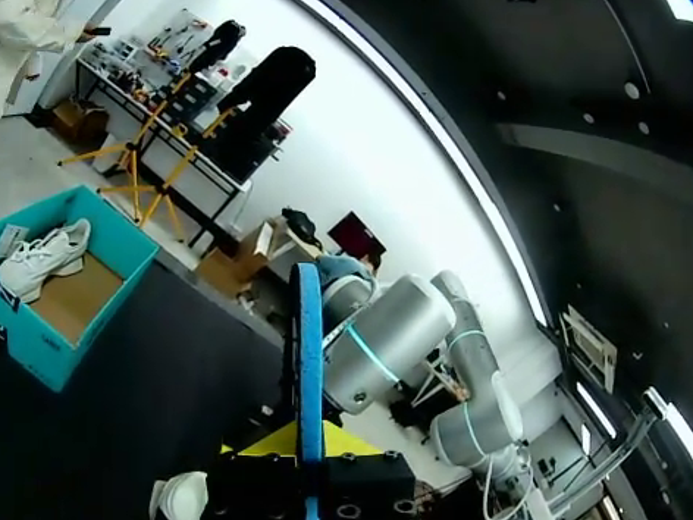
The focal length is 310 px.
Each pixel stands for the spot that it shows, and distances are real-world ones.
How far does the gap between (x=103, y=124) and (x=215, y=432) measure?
3.389m

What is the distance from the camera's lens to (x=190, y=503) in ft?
1.102

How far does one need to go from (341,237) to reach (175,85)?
2.220 m

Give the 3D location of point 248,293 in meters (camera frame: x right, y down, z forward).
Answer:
(-0.932, 0.306, 2.857)

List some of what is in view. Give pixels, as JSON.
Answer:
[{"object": "blue insole", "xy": [310, 341]}]

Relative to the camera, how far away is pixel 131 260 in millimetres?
653

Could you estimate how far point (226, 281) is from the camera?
2452 mm

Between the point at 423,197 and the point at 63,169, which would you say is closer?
the point at 63,169

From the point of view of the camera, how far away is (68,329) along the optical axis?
427 mm

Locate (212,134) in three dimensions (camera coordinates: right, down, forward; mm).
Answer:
(-1115, -1126, 2356)

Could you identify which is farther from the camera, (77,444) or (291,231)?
(291,231)

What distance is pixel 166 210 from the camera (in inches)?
107.02

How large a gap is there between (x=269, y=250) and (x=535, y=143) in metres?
2.604

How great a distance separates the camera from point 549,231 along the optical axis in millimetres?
3250

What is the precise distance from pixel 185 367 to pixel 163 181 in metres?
2.922

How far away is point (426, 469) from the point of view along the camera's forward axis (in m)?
3.034

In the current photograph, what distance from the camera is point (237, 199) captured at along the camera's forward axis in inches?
120.90

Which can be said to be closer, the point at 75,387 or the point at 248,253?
the point at 75,387
